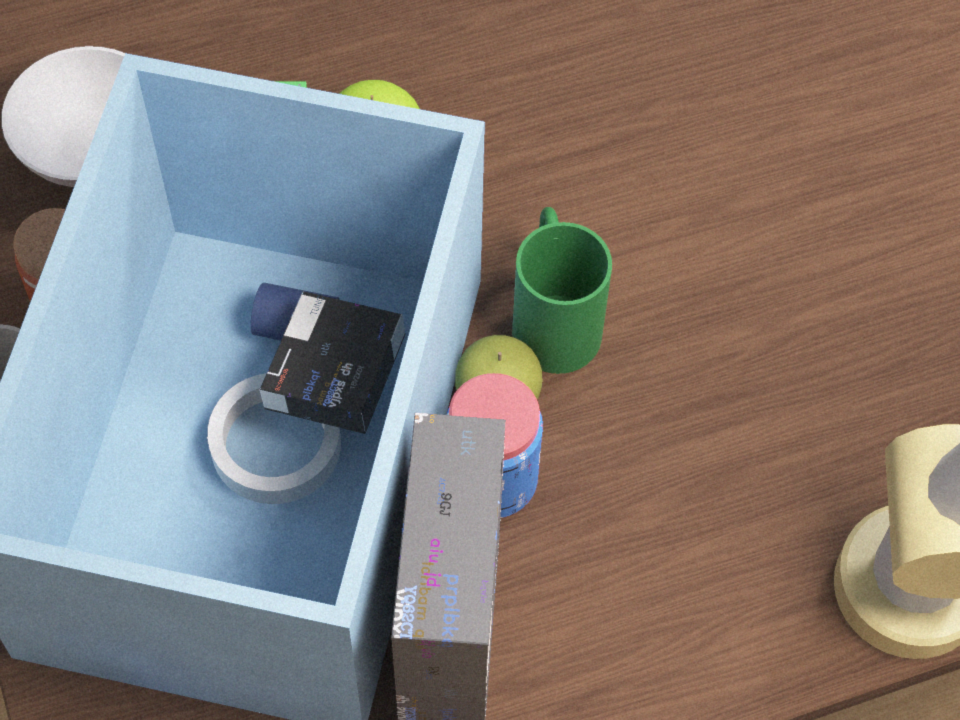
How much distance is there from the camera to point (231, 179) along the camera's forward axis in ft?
4.833

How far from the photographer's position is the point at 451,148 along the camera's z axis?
1.371m

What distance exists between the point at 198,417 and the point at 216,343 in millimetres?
65

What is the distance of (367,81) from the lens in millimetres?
1558

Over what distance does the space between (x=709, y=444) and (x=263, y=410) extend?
0.341 m

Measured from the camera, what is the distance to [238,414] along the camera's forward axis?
58.43 inches

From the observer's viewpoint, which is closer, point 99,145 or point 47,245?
point 99,145

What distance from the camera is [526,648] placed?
4.614 feet

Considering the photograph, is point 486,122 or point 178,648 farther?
point 486,122

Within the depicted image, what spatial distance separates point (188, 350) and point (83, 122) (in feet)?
0.771

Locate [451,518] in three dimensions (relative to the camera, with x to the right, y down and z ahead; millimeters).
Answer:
(-18, 99, 1216)

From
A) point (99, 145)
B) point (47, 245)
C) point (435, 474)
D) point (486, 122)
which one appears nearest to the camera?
point (435, 474)

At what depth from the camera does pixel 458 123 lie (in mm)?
1353

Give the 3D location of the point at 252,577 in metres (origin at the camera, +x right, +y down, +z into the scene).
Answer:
(-0.166, 0.159, 1.426)

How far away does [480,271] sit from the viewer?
153.4cm

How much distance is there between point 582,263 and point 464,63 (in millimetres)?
257

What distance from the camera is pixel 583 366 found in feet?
4.965
